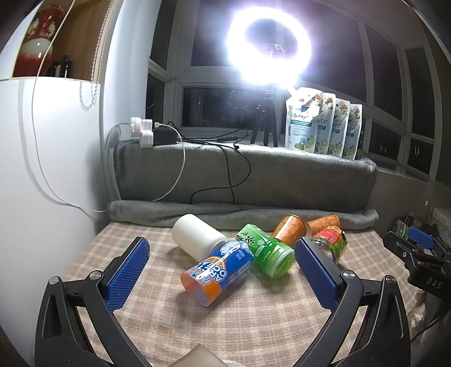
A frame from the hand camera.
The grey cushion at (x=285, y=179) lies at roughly 42.7 cm from the camera.
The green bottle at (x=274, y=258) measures 5.6 cm across.
